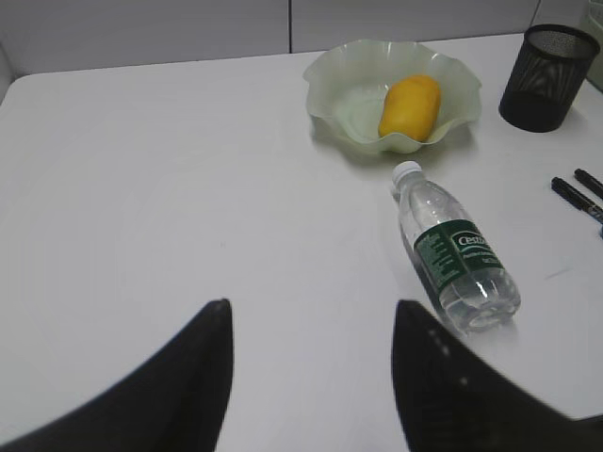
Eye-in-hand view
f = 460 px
<question>The bottle — how wide is it in reality?</question>
<answer>Approximately 2.7 in</answer>
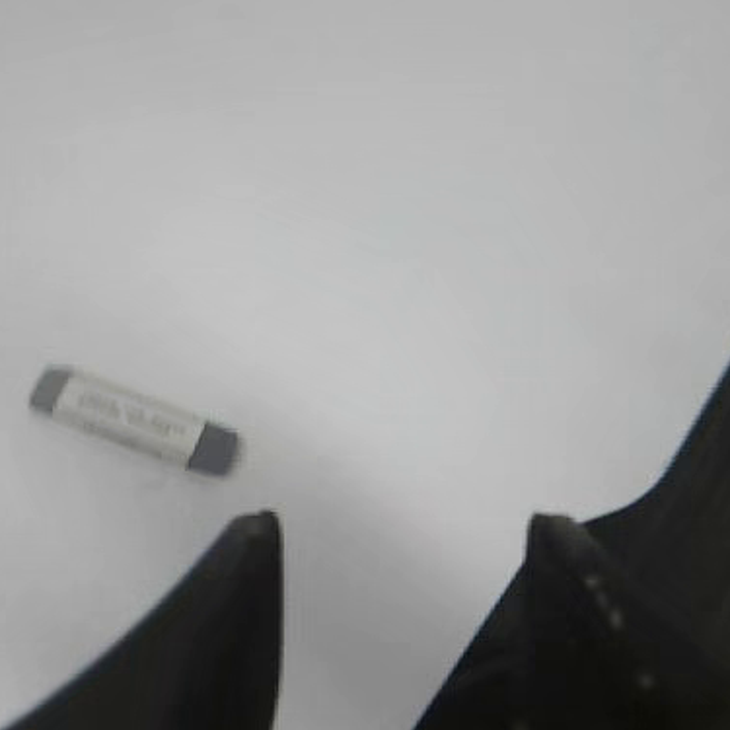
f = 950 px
<question>The eraser — how wide is it in reality?</question>
<answer>Approximately 0.7 in</answer>
